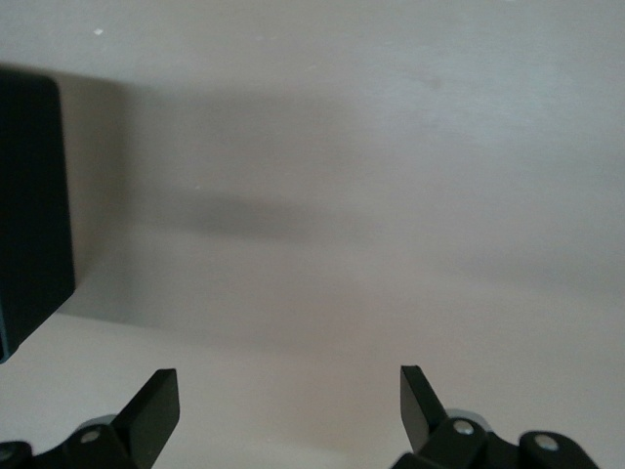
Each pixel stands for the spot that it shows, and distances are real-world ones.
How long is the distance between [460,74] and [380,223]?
0.141m

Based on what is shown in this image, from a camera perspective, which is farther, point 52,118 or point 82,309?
point 82,309

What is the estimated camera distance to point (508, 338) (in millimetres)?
388

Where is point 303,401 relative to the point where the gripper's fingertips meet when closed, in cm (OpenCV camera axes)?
(-0.3, 13.0, 26.9)

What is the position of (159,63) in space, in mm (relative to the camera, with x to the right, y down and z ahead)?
(-132, -146, 318)

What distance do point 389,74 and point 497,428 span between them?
1.315 feet

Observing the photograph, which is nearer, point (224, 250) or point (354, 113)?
point (354, 113)

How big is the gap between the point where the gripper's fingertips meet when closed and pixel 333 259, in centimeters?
21.1

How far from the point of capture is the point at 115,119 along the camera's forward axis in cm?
33.5

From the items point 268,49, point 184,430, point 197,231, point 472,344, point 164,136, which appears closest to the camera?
point 268,49

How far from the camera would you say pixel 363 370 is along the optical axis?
41.3 centimetres

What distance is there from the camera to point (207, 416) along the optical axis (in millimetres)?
449

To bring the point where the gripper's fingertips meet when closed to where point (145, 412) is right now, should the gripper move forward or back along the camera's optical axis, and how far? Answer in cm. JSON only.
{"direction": "back", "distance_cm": 4.5}

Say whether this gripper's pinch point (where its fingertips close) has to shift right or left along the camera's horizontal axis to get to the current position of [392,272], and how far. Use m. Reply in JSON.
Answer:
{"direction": "right", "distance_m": 0.086}

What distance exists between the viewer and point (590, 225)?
0.342 metres

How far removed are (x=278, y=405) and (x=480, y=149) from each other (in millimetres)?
348

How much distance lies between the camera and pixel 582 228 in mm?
343

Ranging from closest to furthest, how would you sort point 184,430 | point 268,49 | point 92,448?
point 92,448 → point 268,49 → point 184,430

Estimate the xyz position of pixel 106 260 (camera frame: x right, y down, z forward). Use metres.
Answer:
(-0.213, 0.025, 0.385)

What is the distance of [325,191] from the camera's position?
1.137 feet

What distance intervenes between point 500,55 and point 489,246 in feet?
0.542

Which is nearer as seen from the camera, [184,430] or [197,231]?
[197,231]

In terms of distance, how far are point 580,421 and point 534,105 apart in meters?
0.353

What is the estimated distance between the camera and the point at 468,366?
403mm

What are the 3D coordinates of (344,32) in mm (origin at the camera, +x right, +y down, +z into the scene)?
(23, -163, 301)

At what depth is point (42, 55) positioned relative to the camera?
0.321 metres

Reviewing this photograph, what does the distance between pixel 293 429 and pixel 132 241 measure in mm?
284
